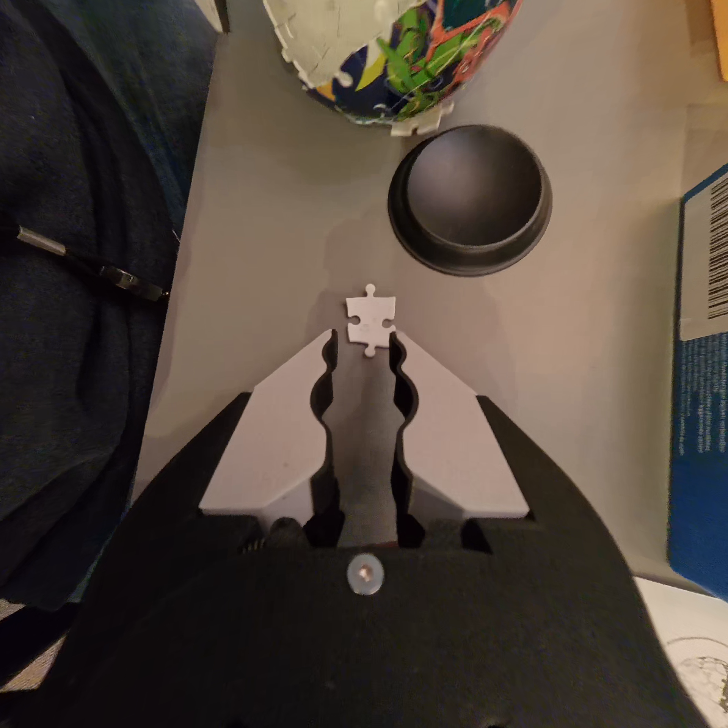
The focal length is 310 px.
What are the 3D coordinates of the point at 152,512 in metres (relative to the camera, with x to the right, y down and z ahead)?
(-0.043, 0.030, 0.062)

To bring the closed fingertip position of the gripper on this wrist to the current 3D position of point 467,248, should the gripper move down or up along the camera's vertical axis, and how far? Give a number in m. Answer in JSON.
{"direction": "up", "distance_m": 0.046}

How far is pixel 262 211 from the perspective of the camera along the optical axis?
187 millimetres

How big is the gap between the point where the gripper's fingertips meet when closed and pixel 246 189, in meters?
0.124

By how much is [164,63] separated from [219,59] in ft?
0.161

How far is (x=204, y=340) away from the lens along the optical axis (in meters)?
0.179

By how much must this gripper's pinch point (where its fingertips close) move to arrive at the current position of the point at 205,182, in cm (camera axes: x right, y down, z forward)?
(-10.0, -9.9, 3.9)

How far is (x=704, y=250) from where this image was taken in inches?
5.85

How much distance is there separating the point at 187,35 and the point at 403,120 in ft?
0.593

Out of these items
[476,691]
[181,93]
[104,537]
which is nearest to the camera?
[476,691]

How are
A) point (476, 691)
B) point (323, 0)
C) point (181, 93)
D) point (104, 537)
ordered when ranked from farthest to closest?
1. point (181, 93)
2. point (104, 537)
3. point (323, 0)
4. point (476, 691)

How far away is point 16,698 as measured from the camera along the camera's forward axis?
8.47 inches

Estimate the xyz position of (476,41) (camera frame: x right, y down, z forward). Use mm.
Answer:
(46, -133, 126)

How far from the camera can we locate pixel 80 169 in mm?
158

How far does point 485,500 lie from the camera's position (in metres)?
0.065

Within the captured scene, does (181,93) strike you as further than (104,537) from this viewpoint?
Yes

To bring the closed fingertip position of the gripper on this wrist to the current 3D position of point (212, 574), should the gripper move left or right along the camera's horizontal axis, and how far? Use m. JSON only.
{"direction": "left", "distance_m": 0.025}

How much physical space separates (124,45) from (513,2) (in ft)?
0.837

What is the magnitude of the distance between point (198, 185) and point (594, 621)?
25.1 centimetres

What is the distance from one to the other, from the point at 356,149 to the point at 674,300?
7.73 inches

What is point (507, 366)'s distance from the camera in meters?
0.164

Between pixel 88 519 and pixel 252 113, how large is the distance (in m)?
0.258

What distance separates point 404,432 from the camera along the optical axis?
0.266 feet

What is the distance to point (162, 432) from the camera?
6.80 inches

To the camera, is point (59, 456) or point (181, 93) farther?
point (181, 93)

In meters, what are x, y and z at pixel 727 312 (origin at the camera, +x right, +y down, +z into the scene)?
(0.159, -0.023, 0.133)

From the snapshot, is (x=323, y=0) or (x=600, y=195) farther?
(x=600, y=195)
